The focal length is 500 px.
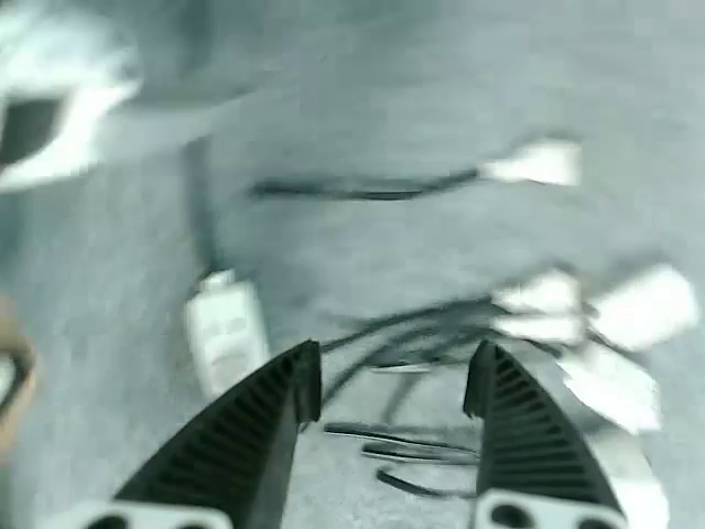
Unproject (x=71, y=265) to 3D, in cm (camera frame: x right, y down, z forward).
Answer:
(-15.0, 0.0, 25.2)

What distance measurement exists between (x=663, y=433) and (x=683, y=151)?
0.173 metres

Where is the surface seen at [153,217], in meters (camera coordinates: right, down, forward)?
(-0.110, -0.024, 0.256)

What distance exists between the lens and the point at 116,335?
0.258m

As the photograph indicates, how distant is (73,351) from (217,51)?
16.9 cm

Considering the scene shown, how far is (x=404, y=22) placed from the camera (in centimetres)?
26.2

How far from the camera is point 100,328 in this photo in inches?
10.11

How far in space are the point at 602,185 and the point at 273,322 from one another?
0.203m

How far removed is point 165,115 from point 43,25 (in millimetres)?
69

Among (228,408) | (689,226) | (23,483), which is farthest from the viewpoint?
(689,226)

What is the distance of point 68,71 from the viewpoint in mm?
243

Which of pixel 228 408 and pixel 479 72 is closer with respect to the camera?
pixel 228 408

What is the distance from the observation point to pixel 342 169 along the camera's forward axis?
0.267 metres

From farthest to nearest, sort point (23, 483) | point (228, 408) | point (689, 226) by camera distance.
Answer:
point (689, 226), point (23, 483), point (228, 408)

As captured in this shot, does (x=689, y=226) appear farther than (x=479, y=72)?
Yes

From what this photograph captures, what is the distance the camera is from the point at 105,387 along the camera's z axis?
259 millimetres

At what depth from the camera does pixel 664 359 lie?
0.305 meters

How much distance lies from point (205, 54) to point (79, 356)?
6.56 inches

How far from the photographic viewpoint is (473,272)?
28.4cm

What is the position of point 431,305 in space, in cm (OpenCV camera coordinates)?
(3.7, 2.3, 28.2)

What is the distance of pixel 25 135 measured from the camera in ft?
0.798

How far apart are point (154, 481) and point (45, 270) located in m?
0.214

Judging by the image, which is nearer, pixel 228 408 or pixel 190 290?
pixel 228 408
